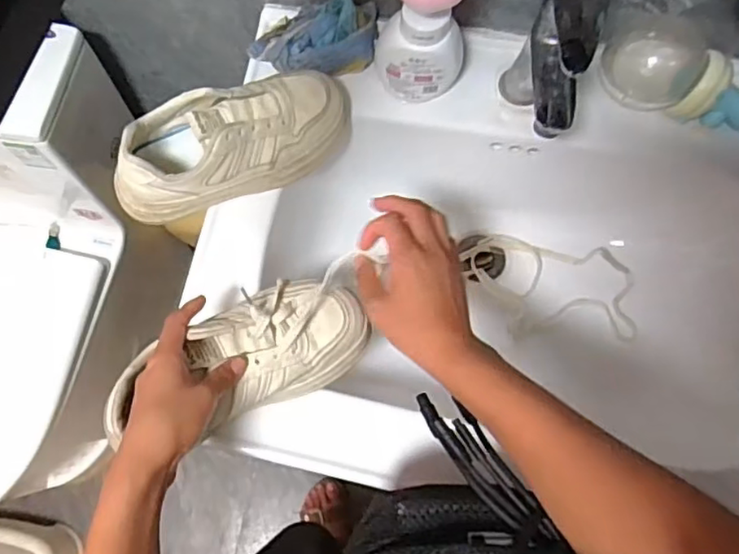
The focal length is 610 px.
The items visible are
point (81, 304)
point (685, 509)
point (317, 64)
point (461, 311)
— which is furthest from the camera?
point (81, 304)

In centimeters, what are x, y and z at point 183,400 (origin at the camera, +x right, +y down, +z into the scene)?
(-13.1, 8.6, 42.0)

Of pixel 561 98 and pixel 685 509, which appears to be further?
pixel 561 98

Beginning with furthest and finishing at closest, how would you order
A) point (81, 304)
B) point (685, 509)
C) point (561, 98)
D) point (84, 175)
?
point (81, 304) > point (84, 175) > point (561, 98) > point (685, 509)

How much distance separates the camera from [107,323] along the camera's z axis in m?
1.04

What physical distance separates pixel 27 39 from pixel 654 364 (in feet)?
2.14

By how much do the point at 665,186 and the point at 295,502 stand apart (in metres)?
0.86

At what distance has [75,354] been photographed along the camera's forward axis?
33.95 inches

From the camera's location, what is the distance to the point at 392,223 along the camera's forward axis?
1.572ft

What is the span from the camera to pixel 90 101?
0.73 meters

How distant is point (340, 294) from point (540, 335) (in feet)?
0.93

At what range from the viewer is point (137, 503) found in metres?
0.37

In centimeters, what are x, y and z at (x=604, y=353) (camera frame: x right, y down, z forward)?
(24.3, 7.9, 70.9)

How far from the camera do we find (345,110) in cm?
62.0

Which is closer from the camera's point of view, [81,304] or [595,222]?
[595,222]

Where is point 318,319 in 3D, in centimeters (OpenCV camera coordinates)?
(-4.6, 3.6, 53.0)

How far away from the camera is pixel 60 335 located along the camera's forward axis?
2.651ft

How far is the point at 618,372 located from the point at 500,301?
0.14 meters

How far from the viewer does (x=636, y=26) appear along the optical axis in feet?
2.04

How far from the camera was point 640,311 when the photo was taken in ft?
2.31

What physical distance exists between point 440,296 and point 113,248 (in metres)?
0.65

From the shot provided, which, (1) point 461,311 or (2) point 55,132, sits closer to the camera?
(1) point 461,311

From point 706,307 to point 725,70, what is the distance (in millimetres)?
224
